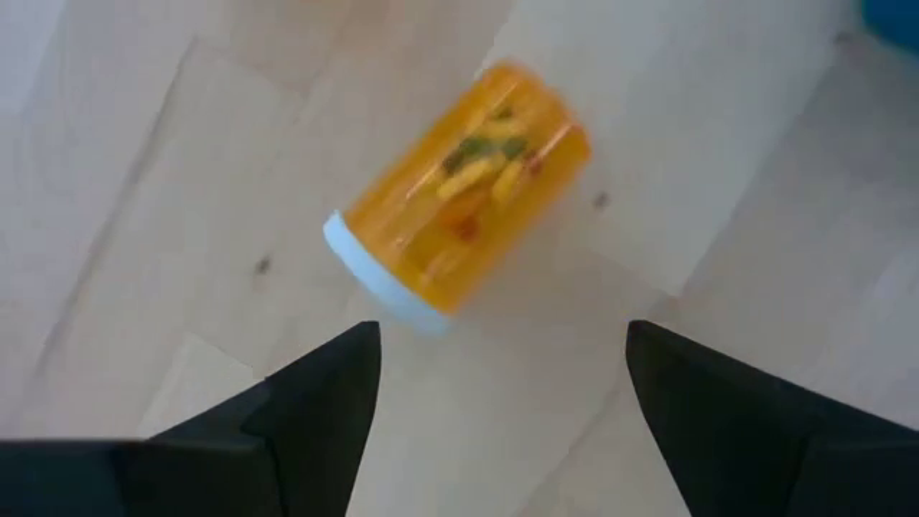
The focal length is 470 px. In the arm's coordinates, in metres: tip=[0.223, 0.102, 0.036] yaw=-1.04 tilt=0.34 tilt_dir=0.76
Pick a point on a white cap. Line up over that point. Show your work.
White cap: at (409, 308)
Spot straight below the gripper: (505, 317)
Offset right in the picture ~ -0.025 m
Offset up in the picture ~ 0.007 m
Picture right, in the arm's axes = (cos(yaw), sin(yaw)) = (cos(-1.04), sin(-1.04)) = (0.506, -0.862)
Picture up, in the arm's axes = (-sin(yaw), cos(yaw)) = (0.862, 0.506)
Move = offset right * picture right + offset up * picture up = -0.025 * (0.506, -0.862) + 0.007 * (0.862, 0.506) = (-0.007, 0.025) m
Goal = tip + move = (0.223, 0.102) + (-0.007, 0.025) = (0.216, 0.127) m
Length of the move = sqrt((-0.007)**2 + 0.025**2) = 0.026 m
Lined up before moving (within 0.02 m)? 0.026 >= 0.02, so no
